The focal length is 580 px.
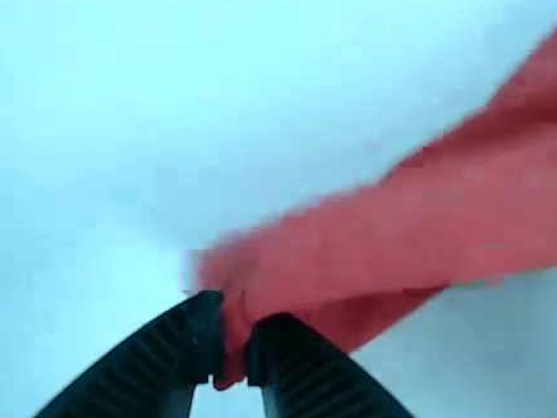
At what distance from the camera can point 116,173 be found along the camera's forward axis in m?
0.321

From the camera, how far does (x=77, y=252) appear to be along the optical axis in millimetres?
323

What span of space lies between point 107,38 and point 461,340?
247 mm

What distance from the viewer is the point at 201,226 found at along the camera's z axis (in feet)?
1.021

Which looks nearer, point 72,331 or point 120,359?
point 120,359

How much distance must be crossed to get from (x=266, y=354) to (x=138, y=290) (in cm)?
21.3

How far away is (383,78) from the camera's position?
0.974 feet

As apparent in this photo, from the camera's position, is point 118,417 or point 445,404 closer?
point 118,417

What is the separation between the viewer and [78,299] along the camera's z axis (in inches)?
12.66

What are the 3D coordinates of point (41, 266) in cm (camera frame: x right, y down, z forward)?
(-13.6, 3.3, 32.6)

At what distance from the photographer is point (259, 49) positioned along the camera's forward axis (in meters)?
0.309

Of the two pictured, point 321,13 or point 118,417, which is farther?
point 321,13

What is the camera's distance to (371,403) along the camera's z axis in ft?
0.318

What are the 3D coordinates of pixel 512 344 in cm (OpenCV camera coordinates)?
(11.3, 6.5, 28.1)

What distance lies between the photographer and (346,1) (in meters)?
0.301

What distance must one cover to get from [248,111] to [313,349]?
0.694 feet

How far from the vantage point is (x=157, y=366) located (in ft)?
0.345

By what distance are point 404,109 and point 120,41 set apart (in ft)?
0.523

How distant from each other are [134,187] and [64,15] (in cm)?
10.6

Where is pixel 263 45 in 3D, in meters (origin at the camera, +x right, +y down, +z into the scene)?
(-0.008, -0.086, 0.308)

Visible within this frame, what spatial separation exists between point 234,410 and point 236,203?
11.0 centimetres
